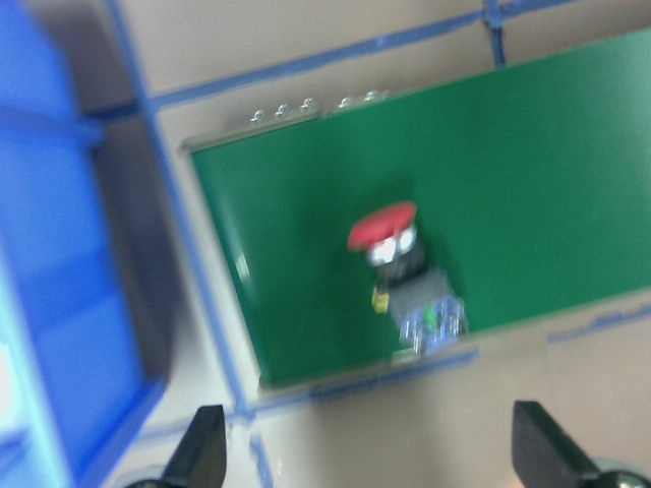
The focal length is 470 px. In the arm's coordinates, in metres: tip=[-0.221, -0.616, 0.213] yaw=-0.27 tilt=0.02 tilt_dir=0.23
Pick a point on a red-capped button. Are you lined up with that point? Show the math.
Red-capped button: pixel (390, 221)
Where the gripper would land: (344, 312)
Gap right in the picture ≈ 0.028 m
Gap up in the picture ≈ 0.059 m
Picture right, in the arm's axes = (cos(yaw), sin(yaw)) = (cos(-0.27), sin(-0.27)) = (0.964, -0.267)
Picture up, in the arm's axes = (-sin(yaw), cos(yaw)) = (0.267, 0.964)
Move = gap right × picture right + gap up × picture up = 0.028 × (0.964, -0.267) + 0.059 × (0.267, 0.964) = (0.043, 0.049) m
Target = tip + move = (-0.221, -0.616) + (0.043, 0.049) = (-0.178, -0.567) m
Length of the move = √(0.043² + 0.049²) = 0.065 m
Lined up (within 0.02 m)? 0.065 ≥ 0.02, so no
